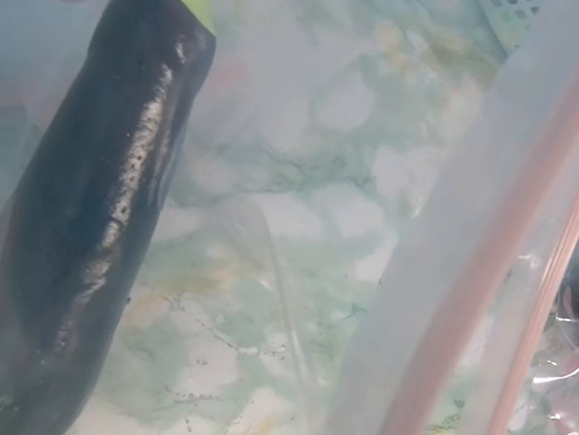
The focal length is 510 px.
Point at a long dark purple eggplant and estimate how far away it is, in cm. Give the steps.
Position in the image: (87, 210)
Endpoints: (25, 170), (156, 223)
Span in the image = sqrt((156 - 25)^2 + (223 - 170)^2) = 141 px
Actual span: about 4.1 cm
Depth = focal length * actual span / span in the image = 510 * 4.1 / 141 = 14.8 cm
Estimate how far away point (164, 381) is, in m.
0.234
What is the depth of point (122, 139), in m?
0.143
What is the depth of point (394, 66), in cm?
29.7
